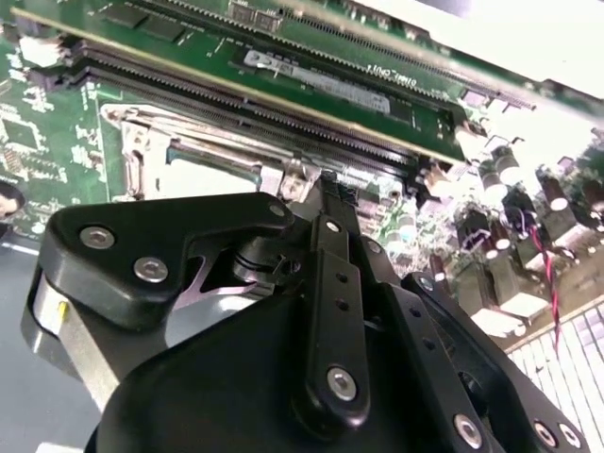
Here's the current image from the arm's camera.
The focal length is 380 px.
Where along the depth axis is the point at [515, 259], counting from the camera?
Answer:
0.177 metres
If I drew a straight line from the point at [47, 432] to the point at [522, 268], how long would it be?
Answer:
0.239 metres
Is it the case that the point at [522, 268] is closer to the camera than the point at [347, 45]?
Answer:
No
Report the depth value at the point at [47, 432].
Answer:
0.179 metres
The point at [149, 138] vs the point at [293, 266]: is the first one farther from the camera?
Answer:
Yes
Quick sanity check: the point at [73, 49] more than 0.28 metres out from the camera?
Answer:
No
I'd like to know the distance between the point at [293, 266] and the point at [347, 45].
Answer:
0.075 metres
